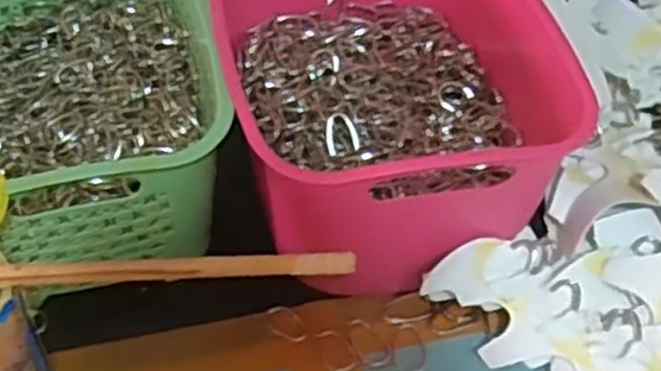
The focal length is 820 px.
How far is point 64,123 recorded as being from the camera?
21.33 inches

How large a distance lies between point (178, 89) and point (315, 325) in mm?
187

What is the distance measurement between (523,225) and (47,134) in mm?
310

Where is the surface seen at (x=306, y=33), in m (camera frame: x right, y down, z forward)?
(-0.019, -0.114, 0.620)

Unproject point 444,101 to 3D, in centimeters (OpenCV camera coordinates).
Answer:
(7.7, -5.8, 58.0)

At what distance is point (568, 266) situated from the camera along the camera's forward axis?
0.498m

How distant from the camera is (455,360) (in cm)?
48.4

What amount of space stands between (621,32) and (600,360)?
0.249m

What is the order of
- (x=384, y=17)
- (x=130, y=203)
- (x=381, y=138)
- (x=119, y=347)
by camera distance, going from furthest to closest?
1. (x=384, y=17)
2. (x=381, y=138)
3. (x=119, y=347)
4. (x=130, y=203)

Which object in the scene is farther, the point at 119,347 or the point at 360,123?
the point at 360,123

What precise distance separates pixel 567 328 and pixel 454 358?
0.065 metres

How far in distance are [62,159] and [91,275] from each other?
0.186 metres

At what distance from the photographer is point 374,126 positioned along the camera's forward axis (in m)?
0.577

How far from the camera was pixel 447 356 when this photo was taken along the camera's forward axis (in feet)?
1.593

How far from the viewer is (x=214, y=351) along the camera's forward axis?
19.10 inches

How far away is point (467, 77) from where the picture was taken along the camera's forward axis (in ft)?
1.919

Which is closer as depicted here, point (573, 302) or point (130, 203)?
point (130, 203)

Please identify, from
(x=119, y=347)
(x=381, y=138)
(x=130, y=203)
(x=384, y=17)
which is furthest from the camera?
(x=384, y=17)

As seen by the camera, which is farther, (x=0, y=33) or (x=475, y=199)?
(x=0, y=33)

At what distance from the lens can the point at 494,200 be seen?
1.505 feet

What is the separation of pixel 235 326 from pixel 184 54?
0.650ft

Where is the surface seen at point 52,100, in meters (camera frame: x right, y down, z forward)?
(-0.193, -0.060, 0.556)

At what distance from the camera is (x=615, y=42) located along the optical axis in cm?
60.2
